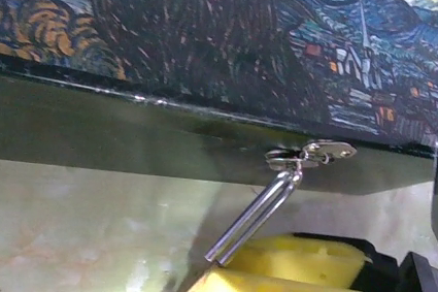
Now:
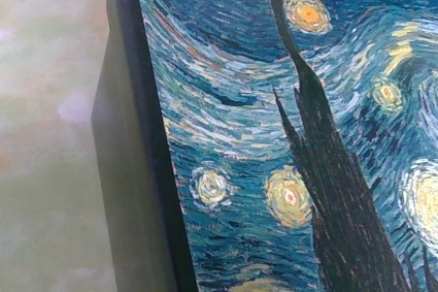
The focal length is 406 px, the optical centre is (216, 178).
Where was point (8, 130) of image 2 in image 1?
out of view
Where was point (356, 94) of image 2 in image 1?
out of view
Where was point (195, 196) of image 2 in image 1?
out of view
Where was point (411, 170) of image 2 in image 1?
out of view
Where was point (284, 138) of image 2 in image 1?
out of view
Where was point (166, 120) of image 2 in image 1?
out of view
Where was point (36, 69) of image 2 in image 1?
out of view
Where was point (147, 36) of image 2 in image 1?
out of view
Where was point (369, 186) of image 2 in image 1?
out of view
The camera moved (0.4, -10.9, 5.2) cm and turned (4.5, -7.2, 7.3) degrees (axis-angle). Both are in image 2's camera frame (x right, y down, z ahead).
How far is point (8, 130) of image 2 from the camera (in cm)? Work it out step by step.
Match in image 1: out of view, so can't triangulate
Depth by eye ≈ 16.6 cm
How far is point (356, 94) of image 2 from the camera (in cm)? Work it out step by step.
Match in image 1: out of view, so can't triangulate
Depth by eye ≈ 12.4 cm
